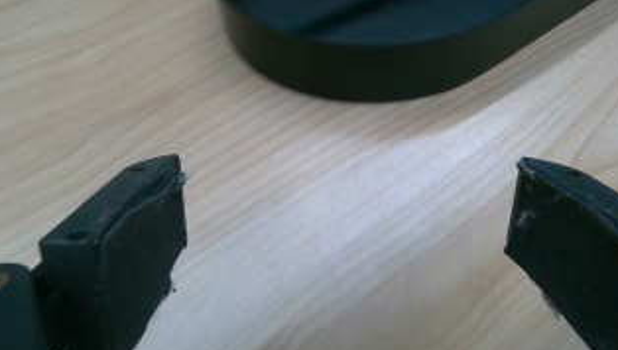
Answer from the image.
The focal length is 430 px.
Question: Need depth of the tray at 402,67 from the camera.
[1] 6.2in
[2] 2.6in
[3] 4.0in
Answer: 1

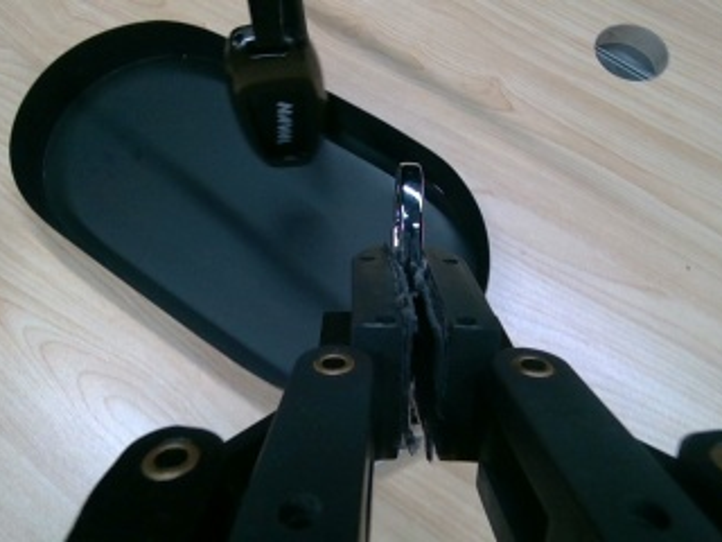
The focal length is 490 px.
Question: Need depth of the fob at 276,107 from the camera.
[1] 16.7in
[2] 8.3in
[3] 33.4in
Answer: 2

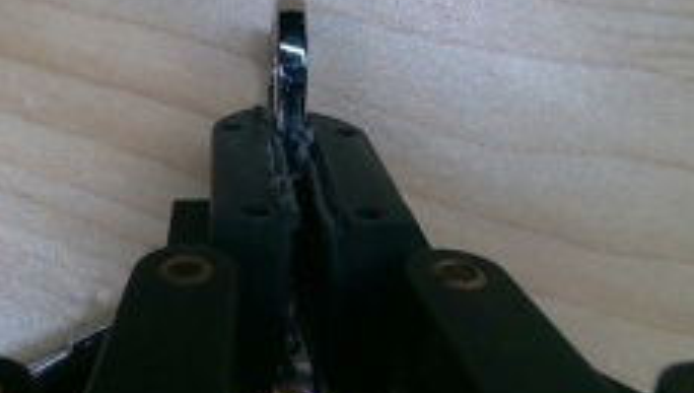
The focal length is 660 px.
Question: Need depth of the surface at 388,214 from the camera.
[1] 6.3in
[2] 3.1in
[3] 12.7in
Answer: 2

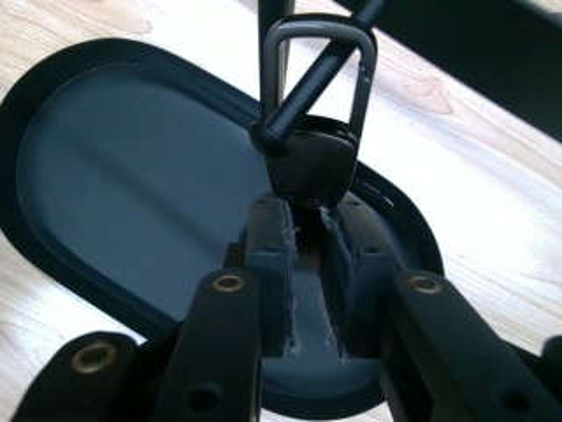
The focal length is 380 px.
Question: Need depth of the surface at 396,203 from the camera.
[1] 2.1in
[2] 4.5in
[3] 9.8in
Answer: 3

